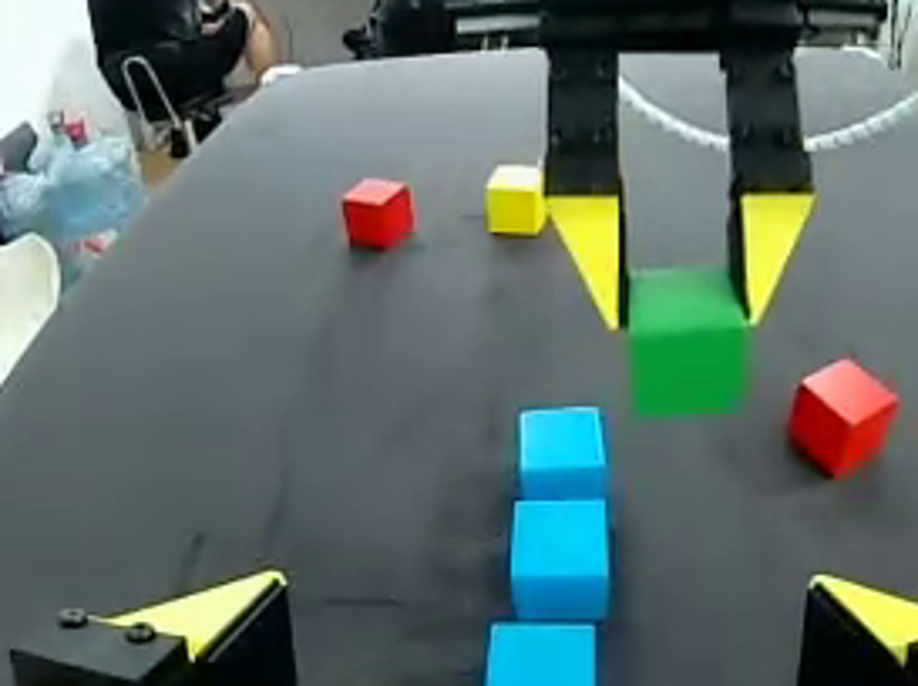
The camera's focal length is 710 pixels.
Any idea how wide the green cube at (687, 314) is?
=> 3.1 centimeters
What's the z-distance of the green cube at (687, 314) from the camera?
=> 18.3 centimeters
